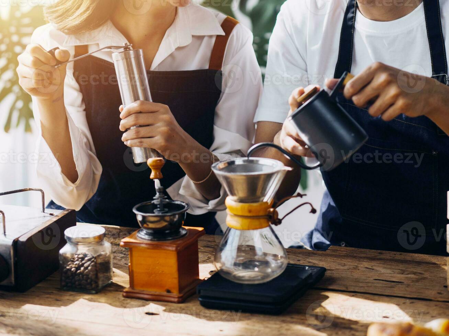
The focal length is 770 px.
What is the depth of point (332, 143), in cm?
112.9
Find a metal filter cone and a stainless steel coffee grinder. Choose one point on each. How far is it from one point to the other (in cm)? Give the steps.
Metal filter cone: pixel (250, 178), depth ~ 111.7 cm
Stainless steel coffee grinder: pixel (128, 85), depth ~ 132.8 cm
Offset across the image ~ 25.9 cm
Depth offset = 132.8 - 111.7 = 21.1 cm
Straight-line distance = sqrt(offset across the image**2 + depth offset**2) = sqrt(25.9**2 + 21.1**2) = 33.4 cm
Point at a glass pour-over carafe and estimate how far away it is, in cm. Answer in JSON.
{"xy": [250, 220], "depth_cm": 114.3}
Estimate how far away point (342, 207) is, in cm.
156.6
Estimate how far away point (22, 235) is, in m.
1.223
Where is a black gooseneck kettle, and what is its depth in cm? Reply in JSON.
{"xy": [324, 128], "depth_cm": 112.6}
